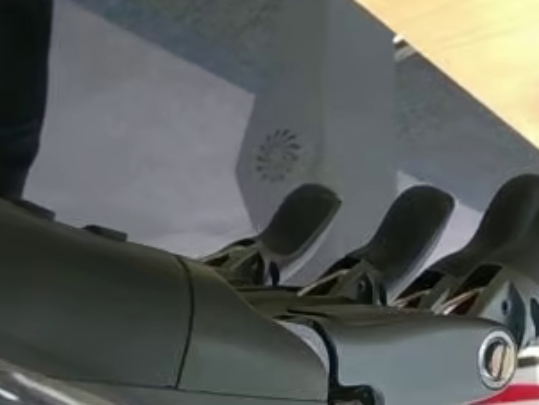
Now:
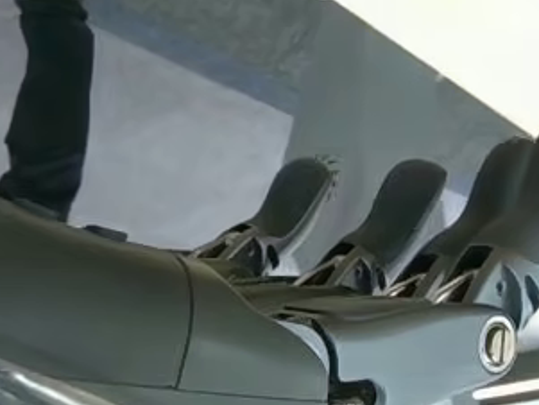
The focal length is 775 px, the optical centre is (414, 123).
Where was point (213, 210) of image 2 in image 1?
[162, 177]
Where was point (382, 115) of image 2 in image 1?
[344, 94]
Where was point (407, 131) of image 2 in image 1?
[366, 110]
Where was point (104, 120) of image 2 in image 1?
[57, 87]
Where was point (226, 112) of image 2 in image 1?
[180, 83]
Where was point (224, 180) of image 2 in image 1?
[176, 150]
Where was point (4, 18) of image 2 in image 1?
out of view
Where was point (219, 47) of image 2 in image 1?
[177, 18]
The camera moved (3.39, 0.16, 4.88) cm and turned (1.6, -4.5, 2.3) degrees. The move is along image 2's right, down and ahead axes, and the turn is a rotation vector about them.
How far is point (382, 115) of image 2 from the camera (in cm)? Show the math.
In image 1: (344, 94)
Lens distortion: small
Corrected for the turn = (344, 94) rotated by (-1.6, 4.5, -2.3) degrees = (404, 117)
Disparity in x = 404 − 382 = 22 px
Pixels from centre = 404 − 414 = -10 px
Depth = (focal length × move right − pixels from centre × move ahead) / disparity = (775 × 3.39 − (-10) × 4.88) / 22 = (2627.25 − (-48.8)) / 22 = 2676.05 / 22 = 121.6 cm
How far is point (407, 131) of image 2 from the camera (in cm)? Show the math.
In image 1: (366, 110)
Lens distortion: small
Corrected for the turn = (366, 110) rotated by (-1.6, 4.5, -2.3) degrees = (427, 132)
Disparity in x = 427 − 407 = 20 px
Pixels from centre = 427 − 414 = 13 px
Depth = (focal length × move right − pixels from centre × move ahead) / disparity = (775 × 3.39 − 13 × 4.88) / 20 = (2627.25 − 63.44) / 20 = 2563.81 / 20 = 128.2 cm
